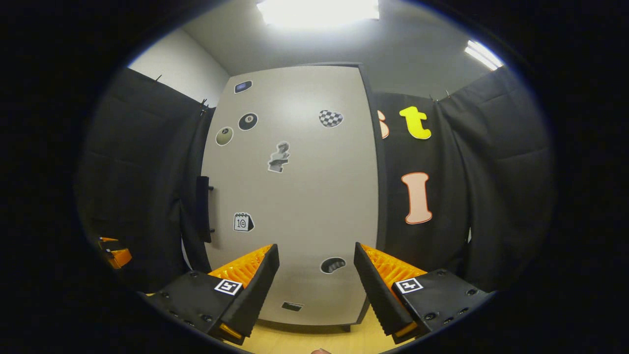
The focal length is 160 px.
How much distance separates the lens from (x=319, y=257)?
0.830 feet

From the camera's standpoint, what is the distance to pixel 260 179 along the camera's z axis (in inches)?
11.01

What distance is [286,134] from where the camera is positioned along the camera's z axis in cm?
28.9

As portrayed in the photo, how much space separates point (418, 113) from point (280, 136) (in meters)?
0.99

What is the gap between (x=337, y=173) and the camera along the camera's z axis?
0.27 m

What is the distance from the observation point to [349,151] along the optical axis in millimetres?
279

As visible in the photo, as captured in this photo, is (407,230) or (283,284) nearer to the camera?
(283,284)

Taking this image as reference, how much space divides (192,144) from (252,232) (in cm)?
80.6

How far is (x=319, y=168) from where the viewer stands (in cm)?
27.8

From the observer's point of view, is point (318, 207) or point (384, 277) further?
point (318, 207)

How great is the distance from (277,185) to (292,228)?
92 millimetres

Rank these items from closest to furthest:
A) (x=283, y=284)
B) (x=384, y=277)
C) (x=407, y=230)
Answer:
(x=384, y=277), (x=283, y=284), (x=407, y=230)

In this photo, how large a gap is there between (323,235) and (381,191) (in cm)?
13.8

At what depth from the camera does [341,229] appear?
25.9cm

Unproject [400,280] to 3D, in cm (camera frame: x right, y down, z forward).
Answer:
(5.6, 7.4, 7.0)

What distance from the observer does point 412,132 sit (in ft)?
2.52

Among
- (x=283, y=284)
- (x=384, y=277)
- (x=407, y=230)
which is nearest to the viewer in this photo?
(x=384, y=277)

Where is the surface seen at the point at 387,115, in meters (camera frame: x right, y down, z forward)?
(0.454, -0.461, 0.833)

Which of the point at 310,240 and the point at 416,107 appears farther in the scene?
the point at 416,107

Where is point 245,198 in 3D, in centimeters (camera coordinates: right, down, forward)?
(-13.3, 4.0, 27.6)

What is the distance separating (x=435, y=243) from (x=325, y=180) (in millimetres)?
787

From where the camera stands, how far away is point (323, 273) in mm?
246

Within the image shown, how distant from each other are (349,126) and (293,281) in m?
0.37
